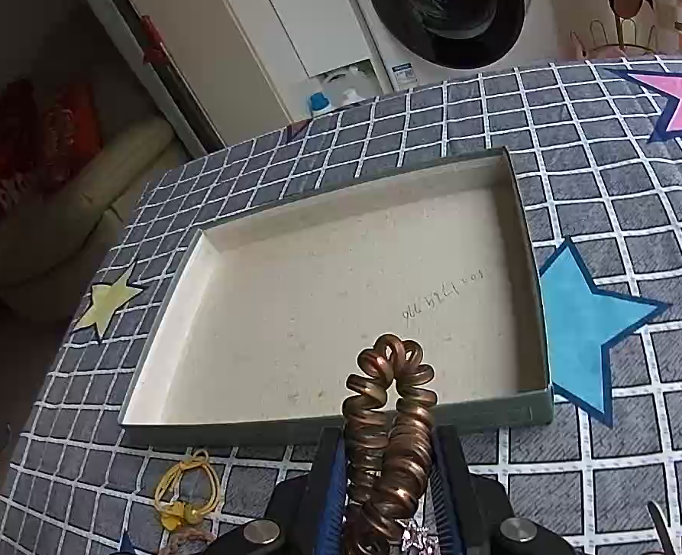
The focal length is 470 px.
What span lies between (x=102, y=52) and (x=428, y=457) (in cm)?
190.7

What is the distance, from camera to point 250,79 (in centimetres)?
123.7

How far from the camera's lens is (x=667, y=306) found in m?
0.23

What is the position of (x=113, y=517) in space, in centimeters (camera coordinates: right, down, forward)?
(-17.7, 17.4, 29.2)

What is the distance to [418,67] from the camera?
1422mm

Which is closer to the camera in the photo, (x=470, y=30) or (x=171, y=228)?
(x=171, y=228)

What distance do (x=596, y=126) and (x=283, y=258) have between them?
0.30 meters

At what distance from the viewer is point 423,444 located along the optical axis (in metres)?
0.10

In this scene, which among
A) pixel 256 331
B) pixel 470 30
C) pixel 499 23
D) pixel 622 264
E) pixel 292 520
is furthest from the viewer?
pixel 470 30

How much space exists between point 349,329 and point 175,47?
1182 mm

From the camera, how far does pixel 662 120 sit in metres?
0.34

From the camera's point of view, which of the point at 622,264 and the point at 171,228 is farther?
the point at 171,228

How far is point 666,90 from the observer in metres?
0.36

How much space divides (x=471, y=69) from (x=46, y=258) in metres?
1.48

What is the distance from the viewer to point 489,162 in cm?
34.5

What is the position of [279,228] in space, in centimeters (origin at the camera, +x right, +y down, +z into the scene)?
(-5.6, -4.5, 42.5)

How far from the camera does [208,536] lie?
24.8 centimetres

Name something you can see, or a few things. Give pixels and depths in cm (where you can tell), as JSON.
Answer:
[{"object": "coppery coiled hair tie", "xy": [387, 444]}, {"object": "checked worktop", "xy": [664, 436], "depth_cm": 18.3}]
